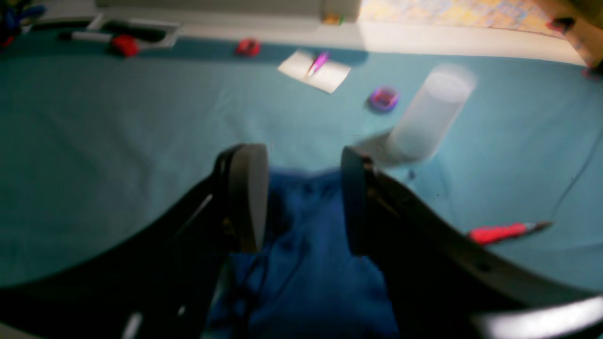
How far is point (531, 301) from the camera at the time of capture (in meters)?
0.042

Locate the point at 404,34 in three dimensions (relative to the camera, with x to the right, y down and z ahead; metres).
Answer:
(0.253, -0.336, 0.637)

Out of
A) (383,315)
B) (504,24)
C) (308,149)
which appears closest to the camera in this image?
(383,315)

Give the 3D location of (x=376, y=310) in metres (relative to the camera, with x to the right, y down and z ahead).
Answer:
(0.083, 0.160, 0.291)

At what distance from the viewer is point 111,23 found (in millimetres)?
559

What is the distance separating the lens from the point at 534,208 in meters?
0.375

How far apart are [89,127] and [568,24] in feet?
3.981

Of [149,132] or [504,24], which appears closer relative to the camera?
[149,132]

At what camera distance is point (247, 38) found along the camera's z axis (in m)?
0.568

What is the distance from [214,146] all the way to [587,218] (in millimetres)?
572

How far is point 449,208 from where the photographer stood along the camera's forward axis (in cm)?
37.0

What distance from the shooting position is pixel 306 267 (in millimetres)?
311

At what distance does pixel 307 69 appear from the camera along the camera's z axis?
52.7 centimetres

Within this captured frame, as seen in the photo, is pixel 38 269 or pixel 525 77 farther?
pixel 525 77

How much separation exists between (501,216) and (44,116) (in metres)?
0.732

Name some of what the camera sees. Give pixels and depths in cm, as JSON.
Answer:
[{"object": "translucent whitish cup", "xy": [426, 117], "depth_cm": 37.7}]

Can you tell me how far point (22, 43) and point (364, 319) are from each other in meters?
0.804

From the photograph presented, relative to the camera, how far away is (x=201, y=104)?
459 mm
